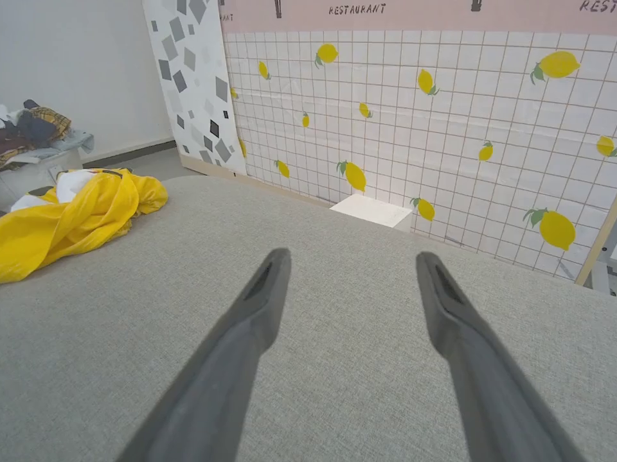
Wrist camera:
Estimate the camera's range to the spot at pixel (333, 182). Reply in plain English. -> The camera sees the spot at pixel (333, 182) at a depth of 111.0 cm.
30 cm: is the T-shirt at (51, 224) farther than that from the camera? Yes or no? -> yes
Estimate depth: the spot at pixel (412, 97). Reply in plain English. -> The spot at pixel (412, 97) has a depth from the camera of 80.4 cm.
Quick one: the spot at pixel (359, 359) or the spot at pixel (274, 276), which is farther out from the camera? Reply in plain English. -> Between the spot at pixel (274, 276) and the spot at pixel (359, 359), the one lying at greater depth is the spot at pixel (359, 359).
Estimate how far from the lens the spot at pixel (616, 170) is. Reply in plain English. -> The spot at pixel (616, 170) is at a depth of 57.9 cm.
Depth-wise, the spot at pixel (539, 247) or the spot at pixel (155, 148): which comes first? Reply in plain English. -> Of the two, the spot at pixel (539, 247) and the spot at pixel (155, 148), the one nearest the camera is the spot at pixel (539, 247).
